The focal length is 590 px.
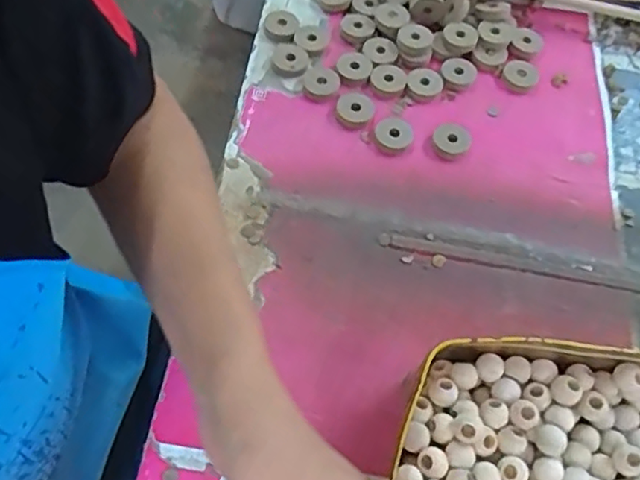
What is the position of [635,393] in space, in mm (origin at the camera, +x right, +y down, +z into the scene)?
(215, 104, 403)

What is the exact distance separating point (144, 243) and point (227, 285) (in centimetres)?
6.7

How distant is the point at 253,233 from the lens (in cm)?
48.9

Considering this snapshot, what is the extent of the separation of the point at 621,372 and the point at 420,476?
0.16 meters

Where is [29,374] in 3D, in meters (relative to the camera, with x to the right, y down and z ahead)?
(-0.135, 0.063, 0.276)

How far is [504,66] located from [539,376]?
329 mm

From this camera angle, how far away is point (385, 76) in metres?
0.58

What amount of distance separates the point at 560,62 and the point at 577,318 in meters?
0.29

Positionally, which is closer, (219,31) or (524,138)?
(524,138)

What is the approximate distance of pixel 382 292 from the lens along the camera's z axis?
48.0 centimetres

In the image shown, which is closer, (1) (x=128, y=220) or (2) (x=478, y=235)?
(1) (x=128, y=220)

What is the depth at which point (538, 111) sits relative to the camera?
0.57 metres

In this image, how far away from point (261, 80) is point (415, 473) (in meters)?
0.39

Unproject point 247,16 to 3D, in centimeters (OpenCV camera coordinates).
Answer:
(-17.4, -53.8, 142.4)

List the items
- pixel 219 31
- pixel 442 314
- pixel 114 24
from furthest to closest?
1. pixel 219 31
2. pixel 442 314
3. pixel 114 24

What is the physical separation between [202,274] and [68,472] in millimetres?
166

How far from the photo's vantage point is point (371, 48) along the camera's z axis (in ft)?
1.98

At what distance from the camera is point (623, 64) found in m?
0.63

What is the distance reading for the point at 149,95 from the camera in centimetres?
37.2

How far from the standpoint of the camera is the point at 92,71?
1.014 ft

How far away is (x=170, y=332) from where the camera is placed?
34.4cm

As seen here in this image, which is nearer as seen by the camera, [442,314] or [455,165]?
[442,314]

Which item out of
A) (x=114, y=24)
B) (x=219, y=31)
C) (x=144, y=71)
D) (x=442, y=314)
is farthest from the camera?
(x=219, y=31)
